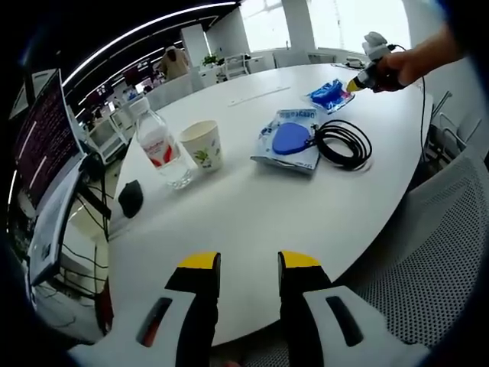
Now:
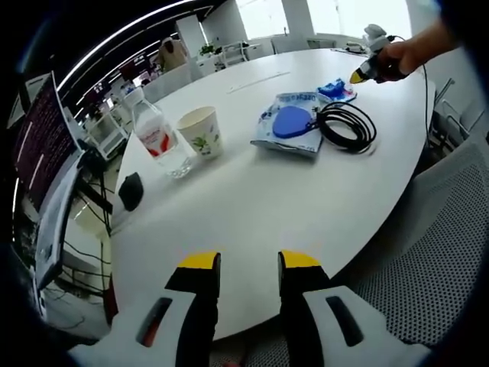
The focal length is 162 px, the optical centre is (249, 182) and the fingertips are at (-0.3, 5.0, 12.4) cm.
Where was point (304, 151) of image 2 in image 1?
[301, 168]
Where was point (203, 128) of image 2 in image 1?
[205, 142]
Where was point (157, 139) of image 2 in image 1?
[160, 150]
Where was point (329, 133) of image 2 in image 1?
[326, 150]
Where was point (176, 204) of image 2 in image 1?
[176, 214]
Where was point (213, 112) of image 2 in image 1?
[215, 127]
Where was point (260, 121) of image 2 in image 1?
[260, 137]
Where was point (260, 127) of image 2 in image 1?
[260, 142]
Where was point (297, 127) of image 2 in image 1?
[296, 144]
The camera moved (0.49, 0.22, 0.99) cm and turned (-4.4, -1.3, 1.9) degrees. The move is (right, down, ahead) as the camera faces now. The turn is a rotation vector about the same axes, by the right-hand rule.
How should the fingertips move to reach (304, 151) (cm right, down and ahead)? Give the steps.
In image 1: (301, 168)
Lens distortion: small
Without the rotation = (301, 168) rotated by (4.4, 1.3, -1.9) degrees = (305, 153)
Disparity in y = 153 - 151 = 2 px, too small to triangulate
Depth by eye ≈ 22.3 cm
Right of the camera ≈ 8.0 cm
Down from the camera ≈ -4.4 cm
Offset = (right, down, depth) - fingertips = (8.0, -4.4, 22.3) - (-0.3, 5.0, 12.4) = (8.3, -9.4, 9.9) cm
Would closing now pinch that exact spot? no
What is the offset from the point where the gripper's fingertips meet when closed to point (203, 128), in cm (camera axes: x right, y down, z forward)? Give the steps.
In image 1: (205, 142)
Lens distortion: small
Without the rotation = (205, 142) rotated by (4.4, 1.3, -1.9) degrees = (206, 130)
Disparity in x = 206 - 203 = 3 px, too small to triangulate
Depth by eye ≈ 23.6 cm
Right of the camera ≈ -7.1 cm
Down from the camera ≈ -8.4 cm
Offset = (right, down, depth) - fingertips = (-7.1, -8.4, 23.6) - (-0.3, 5.0, 12.4) = (-6.8, -13.4, 11.2) cm
Would closing now pinch that exact spot? no
